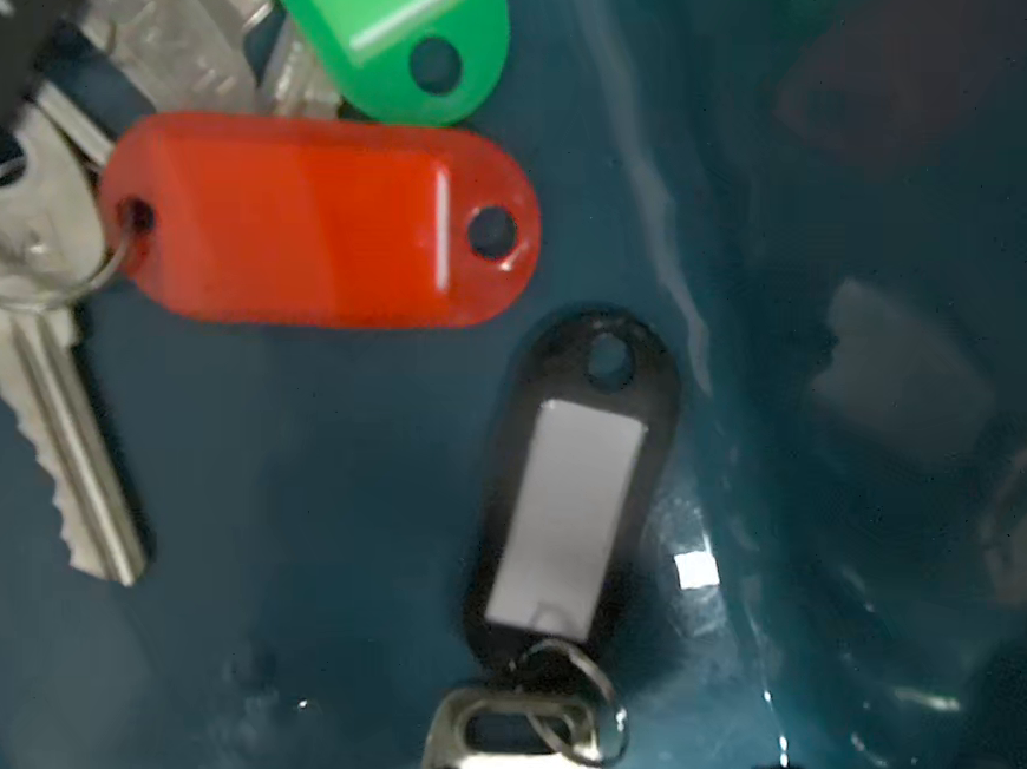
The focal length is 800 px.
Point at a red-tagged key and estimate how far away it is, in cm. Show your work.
Location: (339, 224)
Edges: (101, 211), (540, 237)
Size in the image = √((540 − 101)² + (237 − 211)²) = 440 px
Physical size ≈ 4.9 cm
Depth = focal length × physical size ÷ size in the image = 800 × 4.9 ÷ 440 = 8.9 cm
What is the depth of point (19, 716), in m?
0.10
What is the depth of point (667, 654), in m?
0.11
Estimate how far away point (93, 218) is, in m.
0.09
